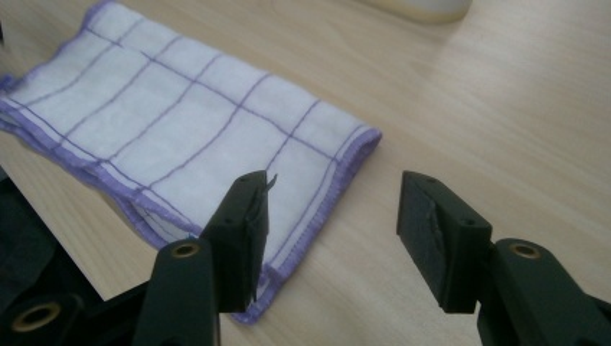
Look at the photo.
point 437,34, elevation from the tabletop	0 mm.
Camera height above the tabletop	167 mm.
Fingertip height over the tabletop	68 mm.
